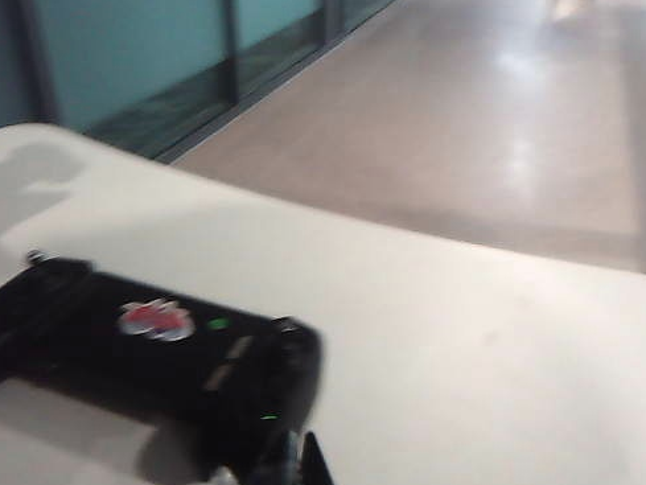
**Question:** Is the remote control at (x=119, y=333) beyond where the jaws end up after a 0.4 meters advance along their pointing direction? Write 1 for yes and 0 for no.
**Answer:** 0

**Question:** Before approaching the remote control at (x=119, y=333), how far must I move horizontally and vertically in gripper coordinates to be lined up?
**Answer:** Move the gripper 0.137 meters to the left and 0.175 meters down.

